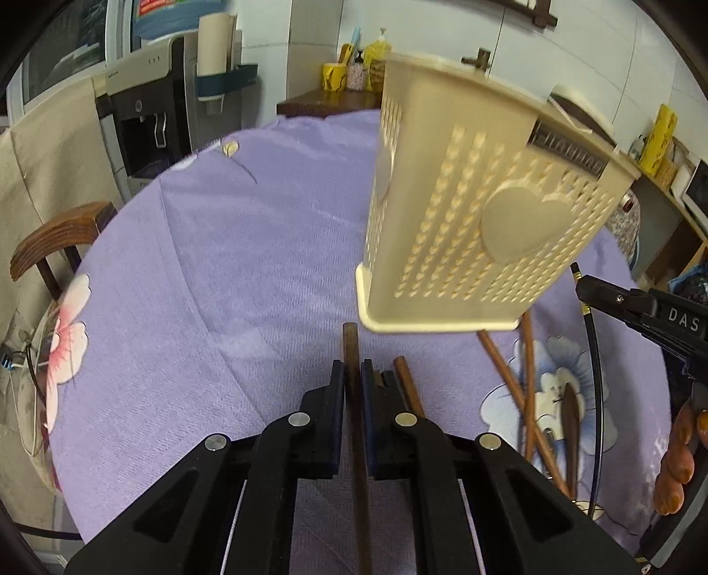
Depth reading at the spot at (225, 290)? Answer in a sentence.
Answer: From the lens, the spot at (225, 290) is about 7.2 in away.
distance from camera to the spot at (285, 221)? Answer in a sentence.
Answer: In this image, the depth of the spot at (285, 221) is roughly 9.3 in.
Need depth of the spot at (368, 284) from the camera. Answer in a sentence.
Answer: In this image, the depth of the spot at (368, 284) is roughly 6.6 in.
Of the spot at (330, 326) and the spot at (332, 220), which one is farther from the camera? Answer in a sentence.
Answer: Out of the spot at (332, 220) and the spot at (330, 326), the one further from the camera is the spot at (332, 220).
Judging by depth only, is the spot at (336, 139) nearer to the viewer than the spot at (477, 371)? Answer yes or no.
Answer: no
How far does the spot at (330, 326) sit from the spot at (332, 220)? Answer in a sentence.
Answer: The actual distance between the spot at (332, 220) and the spot at (330, 326) is close to 4.4 in.
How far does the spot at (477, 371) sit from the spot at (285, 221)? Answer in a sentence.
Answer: distance from the spot at (285, 221) to the spot at (477, 371) is roughly 8.0 in
